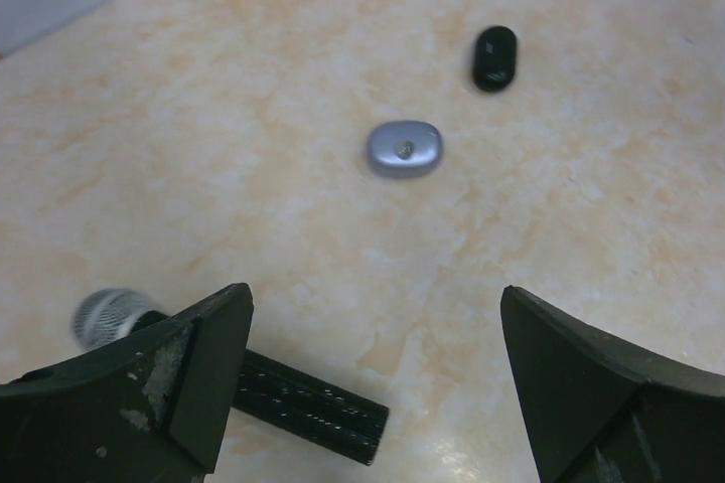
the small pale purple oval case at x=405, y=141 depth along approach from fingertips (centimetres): 20.7
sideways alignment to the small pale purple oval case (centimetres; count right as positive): +2.6
